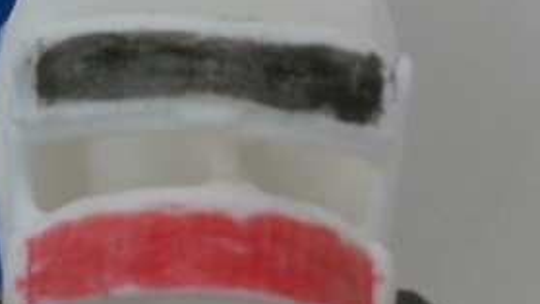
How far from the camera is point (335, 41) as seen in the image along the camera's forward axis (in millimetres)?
116

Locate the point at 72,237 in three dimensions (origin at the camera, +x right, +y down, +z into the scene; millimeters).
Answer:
(-24, 10, 104)

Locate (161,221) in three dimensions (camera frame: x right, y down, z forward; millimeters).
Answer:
(-13, 8, 104)

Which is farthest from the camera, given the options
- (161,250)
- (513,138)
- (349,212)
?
(513,138)

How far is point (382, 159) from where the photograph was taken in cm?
20.7

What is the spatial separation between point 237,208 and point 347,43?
2.8 cm

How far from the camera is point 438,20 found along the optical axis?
214 mm

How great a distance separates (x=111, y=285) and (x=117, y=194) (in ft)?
0.038

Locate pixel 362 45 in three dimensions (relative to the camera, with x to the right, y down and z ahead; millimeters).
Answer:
(12, -14, 121)

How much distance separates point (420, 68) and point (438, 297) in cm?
6.6

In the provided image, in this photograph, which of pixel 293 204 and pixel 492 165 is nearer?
pixel 293 204

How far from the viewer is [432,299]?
246mm

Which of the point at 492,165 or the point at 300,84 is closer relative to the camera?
the point at 300,84

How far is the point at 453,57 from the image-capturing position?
219 mm

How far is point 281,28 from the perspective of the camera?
113 mm

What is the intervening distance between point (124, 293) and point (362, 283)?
7.8 cm

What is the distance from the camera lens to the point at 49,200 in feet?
0.360

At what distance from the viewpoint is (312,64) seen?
0.372 feet

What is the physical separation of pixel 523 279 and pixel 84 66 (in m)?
0.176

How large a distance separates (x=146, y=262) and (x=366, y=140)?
0.097m

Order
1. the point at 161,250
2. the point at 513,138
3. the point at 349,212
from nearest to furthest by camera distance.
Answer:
1. the point at 161,250
2. the point at 349,212
3. the point at 513,138

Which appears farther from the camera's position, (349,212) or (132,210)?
(349,212)

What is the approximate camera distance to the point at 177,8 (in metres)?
0.111
